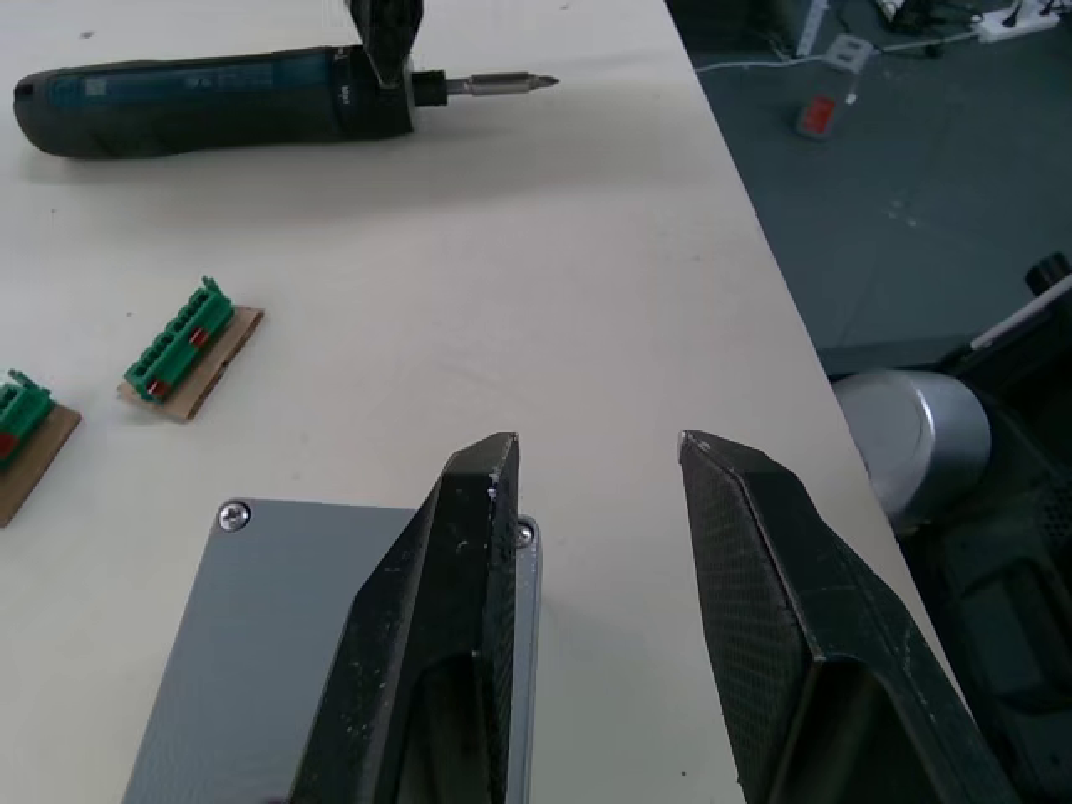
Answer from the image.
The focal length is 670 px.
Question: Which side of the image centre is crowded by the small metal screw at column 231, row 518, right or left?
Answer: left

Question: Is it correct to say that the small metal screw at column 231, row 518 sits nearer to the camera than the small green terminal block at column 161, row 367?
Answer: yes

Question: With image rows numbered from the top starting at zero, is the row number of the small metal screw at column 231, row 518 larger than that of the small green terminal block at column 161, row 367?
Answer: yes

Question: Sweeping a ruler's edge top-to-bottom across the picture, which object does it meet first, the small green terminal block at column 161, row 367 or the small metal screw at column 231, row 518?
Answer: the small green terminal block

